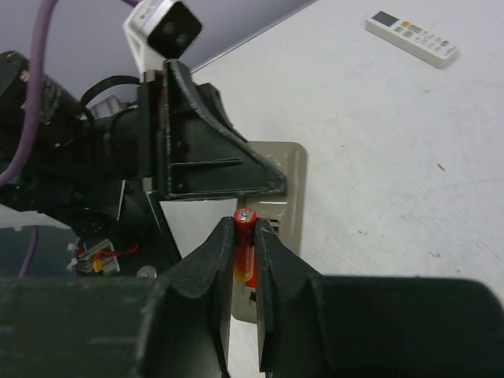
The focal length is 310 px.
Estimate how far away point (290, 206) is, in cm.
21.0
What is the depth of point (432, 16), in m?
0.496
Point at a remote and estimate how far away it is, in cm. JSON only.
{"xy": [422, 43], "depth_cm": 45.4}
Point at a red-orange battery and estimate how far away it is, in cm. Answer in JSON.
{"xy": [246, 216], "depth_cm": 13.9}
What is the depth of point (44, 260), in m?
0.476
